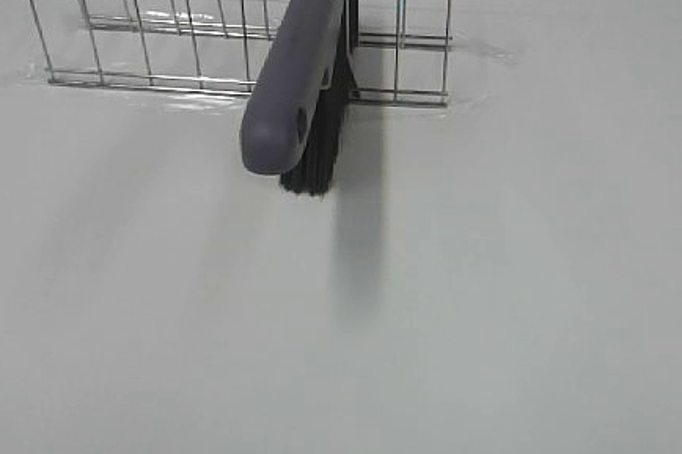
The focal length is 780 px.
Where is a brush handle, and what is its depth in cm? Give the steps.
Pixel: (296, 74)
Edge pixels: (263, 68), (319, 88)
Size in pixels = √((319 − 263)² + (88 − 68)²) = 59 px
Real size ≈ 2.9 cm
Distance = focal length × real size ÷ size in pixels = 780 × 2.9 ÷ 59 = 38.3 cm
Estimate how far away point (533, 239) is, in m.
0.505
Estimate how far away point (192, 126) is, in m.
0.566
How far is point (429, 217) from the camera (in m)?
0.513
